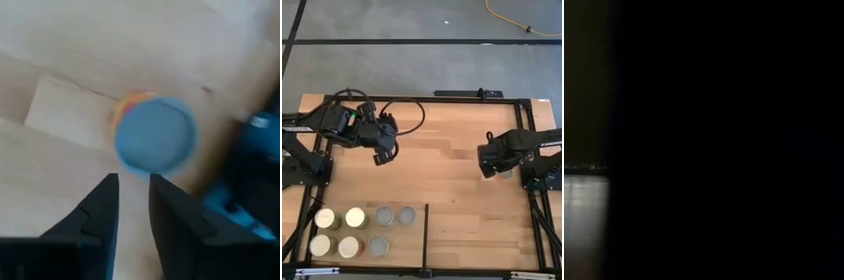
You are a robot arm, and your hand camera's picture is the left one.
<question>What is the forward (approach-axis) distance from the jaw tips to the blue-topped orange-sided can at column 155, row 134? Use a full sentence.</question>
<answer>Measured along the approach axis, the fingertips are short of the blue-topped orange-sided can at column 155, row 134 by 85 mm.</answer>
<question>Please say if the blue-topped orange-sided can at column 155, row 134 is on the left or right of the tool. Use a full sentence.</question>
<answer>From the hand's current position, the blue-topped orange-sided can at column 155, row 134 is to the right.</answer>
